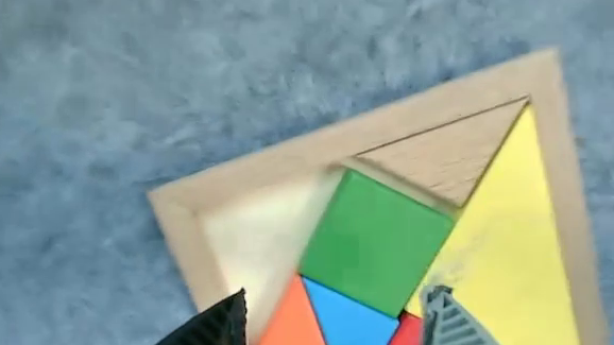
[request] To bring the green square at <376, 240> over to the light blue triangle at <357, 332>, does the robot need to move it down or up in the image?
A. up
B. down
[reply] B. down
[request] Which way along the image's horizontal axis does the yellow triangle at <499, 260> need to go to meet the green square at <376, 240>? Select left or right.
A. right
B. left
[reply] B. left
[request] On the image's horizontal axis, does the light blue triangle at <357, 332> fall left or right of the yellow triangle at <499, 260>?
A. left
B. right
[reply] A. left
